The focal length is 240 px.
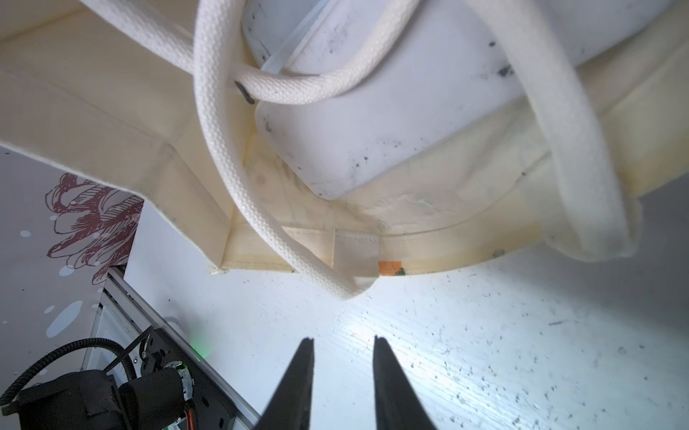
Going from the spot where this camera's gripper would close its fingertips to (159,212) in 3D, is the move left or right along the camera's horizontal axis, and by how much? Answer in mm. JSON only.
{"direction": "left", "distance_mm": 86}

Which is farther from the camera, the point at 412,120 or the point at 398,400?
the point at 412,120

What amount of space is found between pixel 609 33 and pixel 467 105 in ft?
0.151

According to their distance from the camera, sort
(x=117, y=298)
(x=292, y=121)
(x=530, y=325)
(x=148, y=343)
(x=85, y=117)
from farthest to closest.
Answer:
(x=117, y=298)
(x=148, y=343)
(x=530, y=325)
(x=292, y=121)
(x=85, y=117)

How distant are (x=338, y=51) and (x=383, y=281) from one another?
0.576 feet

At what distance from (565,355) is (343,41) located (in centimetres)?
22.8

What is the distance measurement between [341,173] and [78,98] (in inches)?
5.13

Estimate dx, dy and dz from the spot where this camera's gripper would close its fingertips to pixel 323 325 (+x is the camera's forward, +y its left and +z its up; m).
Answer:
(0.153, 0.020, -0.058)

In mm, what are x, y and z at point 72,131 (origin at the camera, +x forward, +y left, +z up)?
(97, 109, 30)

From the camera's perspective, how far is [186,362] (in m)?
0.332

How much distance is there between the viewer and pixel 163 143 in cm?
12.0

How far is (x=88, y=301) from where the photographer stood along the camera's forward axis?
481 millimetres

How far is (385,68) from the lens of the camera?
0.112 meters

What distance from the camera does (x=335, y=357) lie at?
0.782 ft

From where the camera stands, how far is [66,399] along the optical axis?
0.763 feet

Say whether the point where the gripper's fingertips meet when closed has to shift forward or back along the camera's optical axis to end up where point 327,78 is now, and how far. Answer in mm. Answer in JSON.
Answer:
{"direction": "forward", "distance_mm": 20}

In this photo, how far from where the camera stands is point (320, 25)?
0.381ft

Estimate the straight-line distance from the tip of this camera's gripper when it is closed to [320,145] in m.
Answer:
0.109

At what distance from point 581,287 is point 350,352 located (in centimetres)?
18.5

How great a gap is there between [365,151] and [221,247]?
10.1cm

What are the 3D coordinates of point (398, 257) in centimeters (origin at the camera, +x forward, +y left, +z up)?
(19.6, -4.6, -3.4)

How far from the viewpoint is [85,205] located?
444 mm

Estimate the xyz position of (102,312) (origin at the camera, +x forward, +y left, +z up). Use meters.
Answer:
(0.485, 0.483, -0.188)

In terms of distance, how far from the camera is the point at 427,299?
205mm

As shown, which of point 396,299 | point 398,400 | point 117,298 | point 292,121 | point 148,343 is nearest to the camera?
point 398,400

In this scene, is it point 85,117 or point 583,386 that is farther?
point 583,386
